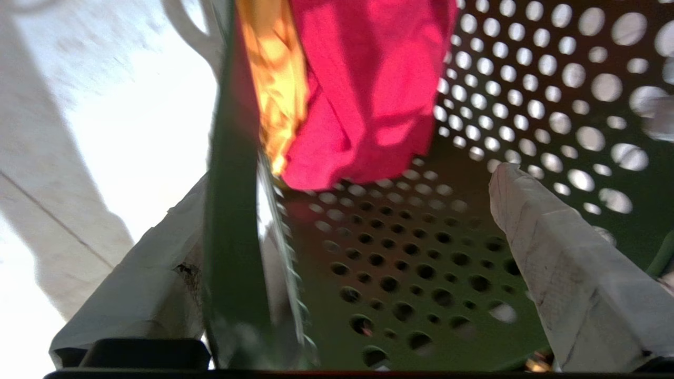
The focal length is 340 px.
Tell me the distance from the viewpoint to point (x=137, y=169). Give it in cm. Approx. 42.0 centimeters.
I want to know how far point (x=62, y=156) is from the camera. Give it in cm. Approx. 38.0 centimeters.
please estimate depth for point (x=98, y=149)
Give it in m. Approx. 0.391 meters.
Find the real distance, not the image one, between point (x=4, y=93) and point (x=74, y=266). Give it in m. Approx. 0.229 meters.
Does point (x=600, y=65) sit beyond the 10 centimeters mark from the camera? Yes.
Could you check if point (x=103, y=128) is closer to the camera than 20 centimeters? No.
